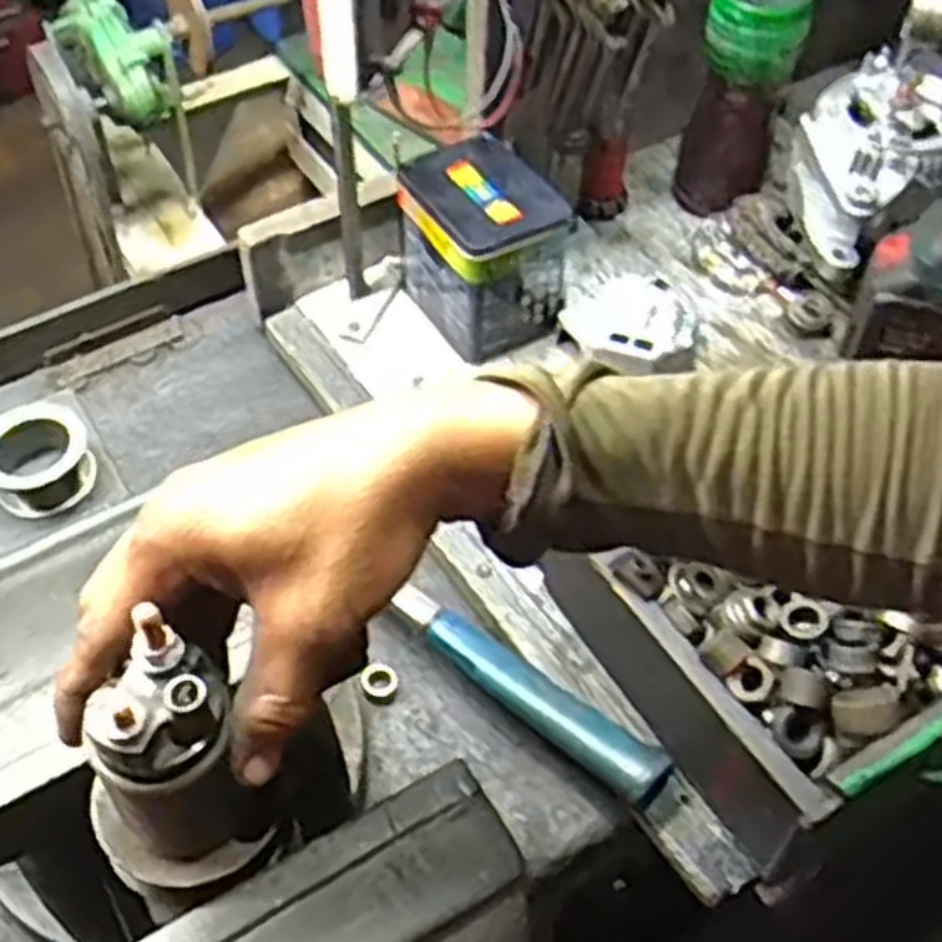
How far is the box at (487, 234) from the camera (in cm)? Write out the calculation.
Endpoints: (485, 133), (485, 361)
Real size ~ 18.6 cm
Apparent size = 361 - 133 = 228 px
Focal length ~ 1060 px
Depth = focal length * real size / apparent size = 1060 * 18.6 / 228 = 86.5 cm
